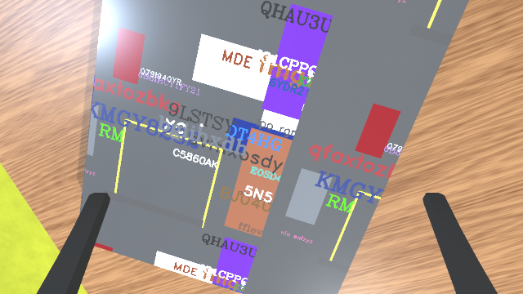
[INFO] TCP lateral offset to the book: left by 5 mm
[INFO] the point at <154, 119> lateral side relative to the gripper: left
[INFO] lateral move to align with the point at <415, 72>: right by 66 mm
[INFO] lateral move to align with the point at <59, 115>: left by 122 mm
